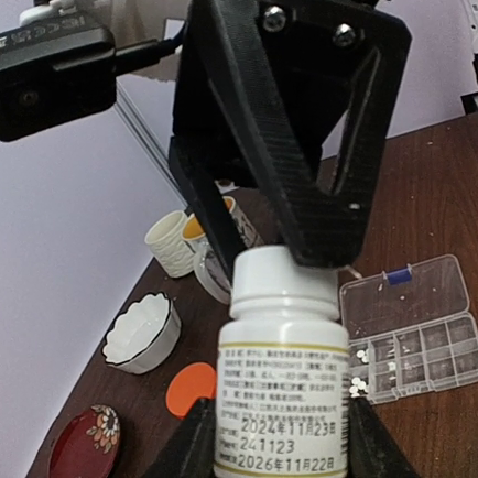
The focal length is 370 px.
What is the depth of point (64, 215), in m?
0.661
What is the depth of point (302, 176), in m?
0.081
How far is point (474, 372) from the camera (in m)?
0.261
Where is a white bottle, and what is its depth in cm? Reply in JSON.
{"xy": [282, 395], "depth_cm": 7.3}
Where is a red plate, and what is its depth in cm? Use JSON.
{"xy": [86, 447], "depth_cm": 40.3}
